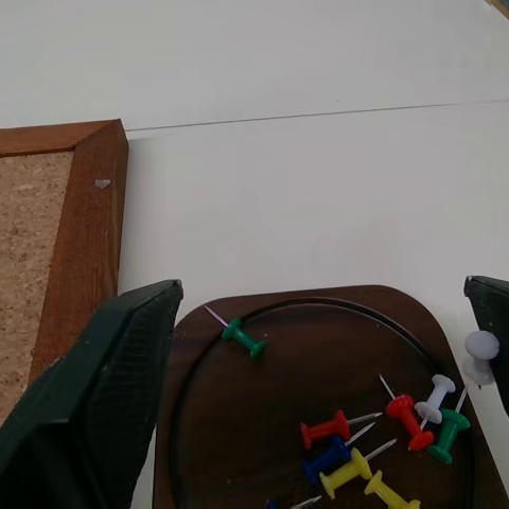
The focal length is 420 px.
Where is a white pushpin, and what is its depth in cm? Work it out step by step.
Position in the image: (481, 344)
Edges: (478, 385), (483, 331)
Apparent span = sqrt((483 - 478)^2 + (385 - 331)^2) = 54 px
Physical span: about 1.2 cm
Distance = focal length * physical span / apparent span = 420 * 1.2 / 54 = 9.3 cm
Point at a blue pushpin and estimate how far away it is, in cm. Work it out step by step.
Position in the image: (337, 453)
Edges: (306, 473), (370, 428)
Apparent span = sqrt((370 - 306)^2 + (473 - 428)^2) = 78 px
Physical span: about 2.6 cm
Distance = focal length * physical span / apparent span = 420 * 2.6 / 78 = 14.0 cm
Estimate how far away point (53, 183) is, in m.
0.180
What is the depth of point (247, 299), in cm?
16.3
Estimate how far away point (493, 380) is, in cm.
9.0
